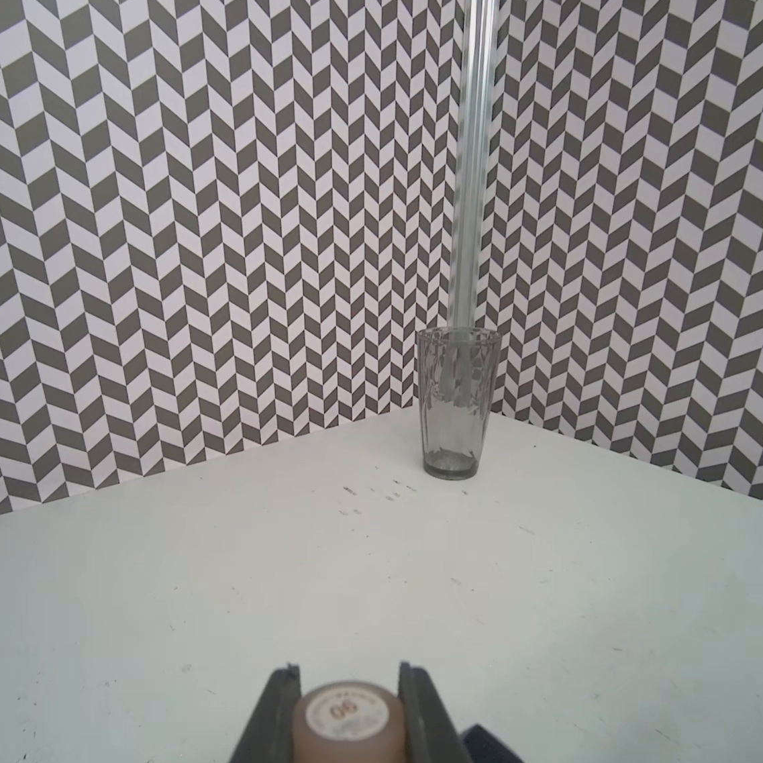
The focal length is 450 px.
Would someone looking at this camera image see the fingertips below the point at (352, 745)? No.
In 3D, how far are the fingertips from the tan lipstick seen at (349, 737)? 24 millimetres.
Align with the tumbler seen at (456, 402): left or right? Right.
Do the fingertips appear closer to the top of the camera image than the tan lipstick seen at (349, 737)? Yes.
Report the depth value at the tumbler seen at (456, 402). 438 millimetres.
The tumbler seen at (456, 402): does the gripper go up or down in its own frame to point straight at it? Down.
